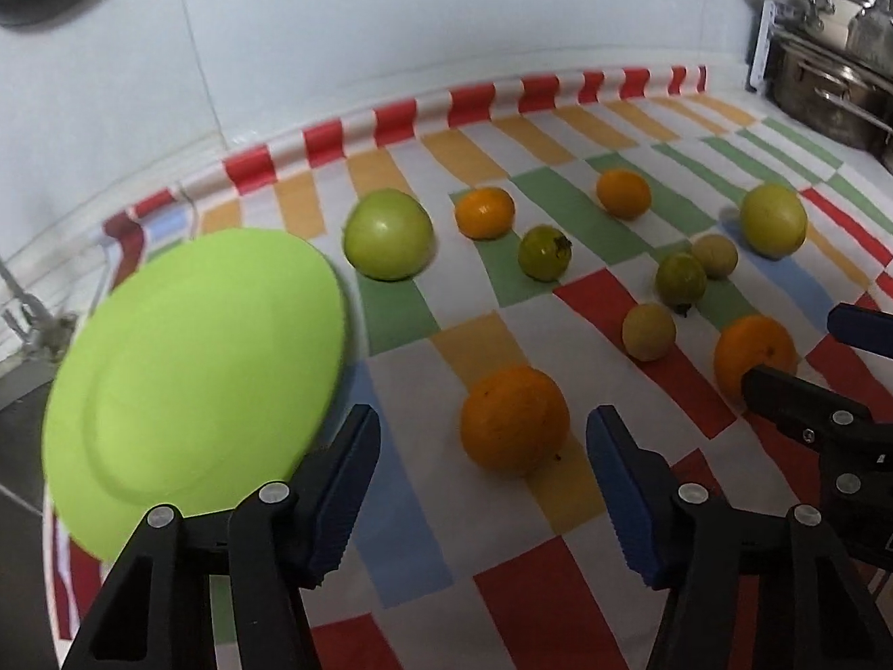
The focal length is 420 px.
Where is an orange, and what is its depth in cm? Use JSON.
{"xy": [513, 419], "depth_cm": 13.4}
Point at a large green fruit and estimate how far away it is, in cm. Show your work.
Position in the image: (386, 242)
Edge pixels: (355, 204), (422, 271)
Size in the image = sqrt((422 - 355)**2 + (271 - 204)**2) = 95 px
True size ~ 5.0 cm
Distance from the camera = focal length * true size / size in the image = 420 * 5.0 / 95 = 22.1 cm
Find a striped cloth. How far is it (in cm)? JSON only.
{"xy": [420, 557], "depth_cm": 13.1}
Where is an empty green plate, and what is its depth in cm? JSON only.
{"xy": [195, 380], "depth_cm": 18.2}
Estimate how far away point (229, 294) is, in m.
0.219
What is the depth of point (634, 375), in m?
0.181
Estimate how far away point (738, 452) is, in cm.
14.9
